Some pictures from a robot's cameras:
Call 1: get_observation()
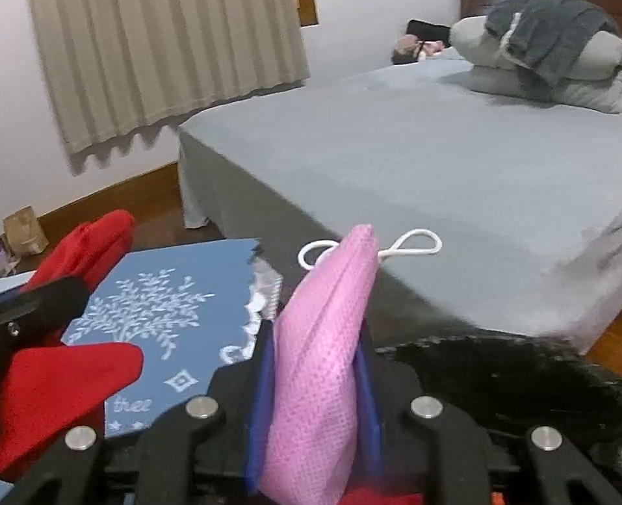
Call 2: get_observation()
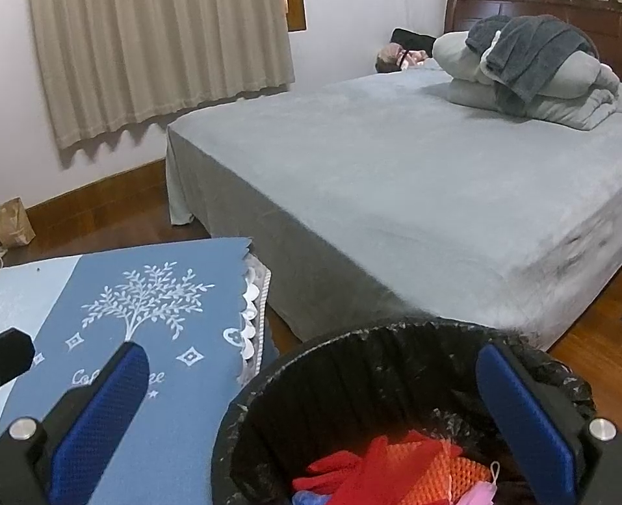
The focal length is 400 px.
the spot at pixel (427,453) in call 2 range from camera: 1 foot
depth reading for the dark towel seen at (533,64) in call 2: 4 feet
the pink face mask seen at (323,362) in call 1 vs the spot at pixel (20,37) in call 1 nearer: the pink face mask seen at (323,362) in call 1
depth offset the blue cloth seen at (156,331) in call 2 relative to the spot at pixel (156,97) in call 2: -5 feet
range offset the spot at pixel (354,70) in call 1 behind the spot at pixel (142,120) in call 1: 2 feet
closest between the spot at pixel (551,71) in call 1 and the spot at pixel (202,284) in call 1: the spot at pixel (202,284) in call 1
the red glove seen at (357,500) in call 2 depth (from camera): 1 foot
